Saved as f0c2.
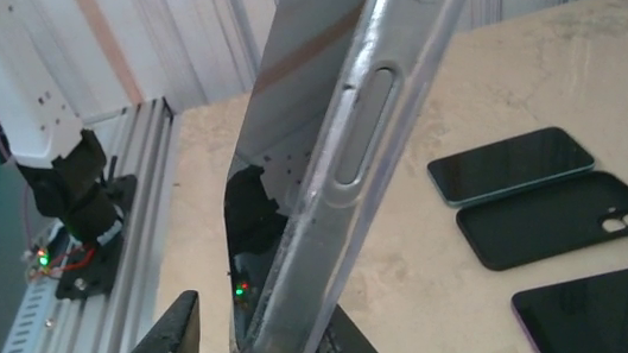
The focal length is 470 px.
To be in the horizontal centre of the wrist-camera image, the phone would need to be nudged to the left.
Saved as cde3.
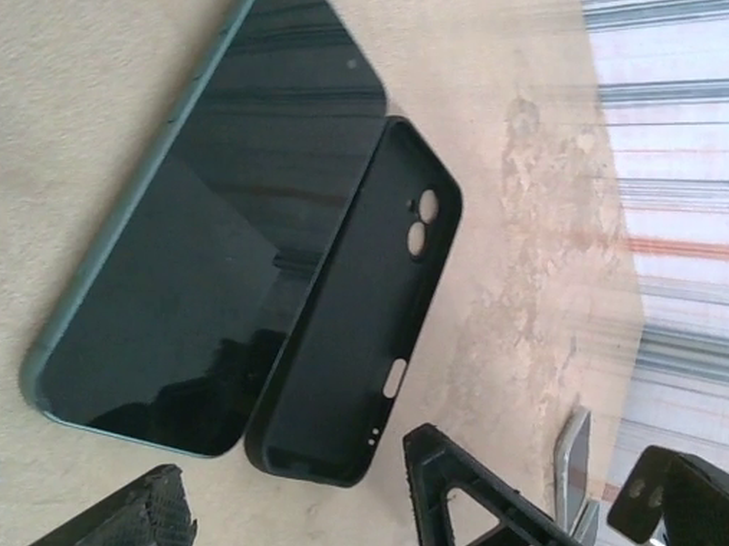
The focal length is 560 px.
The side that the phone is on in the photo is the left.
